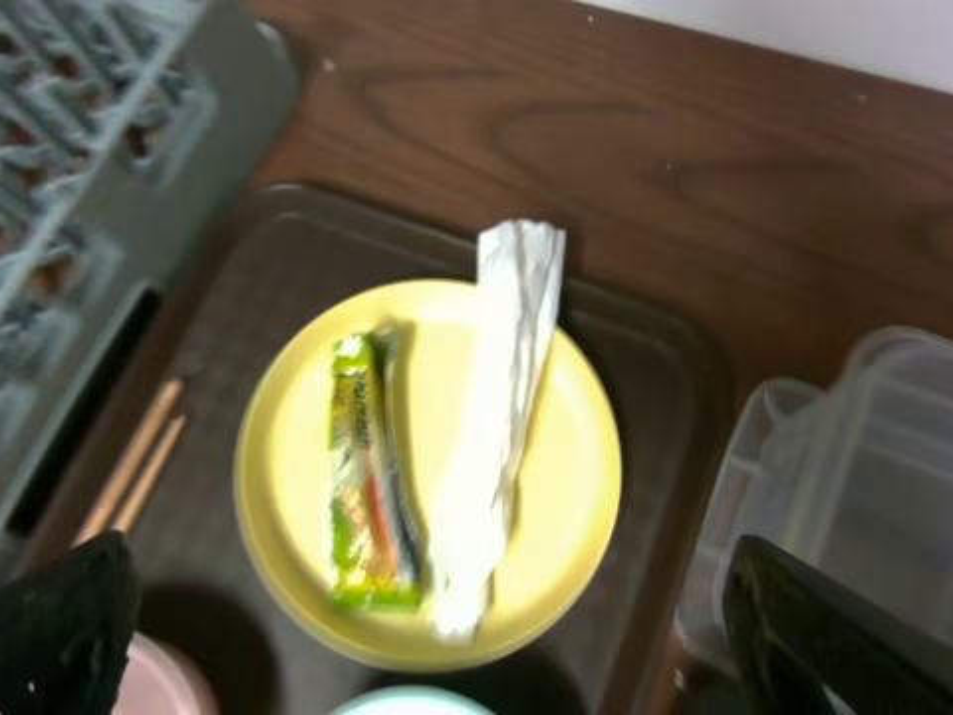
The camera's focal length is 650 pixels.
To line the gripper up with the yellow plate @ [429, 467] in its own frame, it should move 2 mm to the right and 117 mm down.
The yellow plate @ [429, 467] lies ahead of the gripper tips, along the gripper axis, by 202 mm.
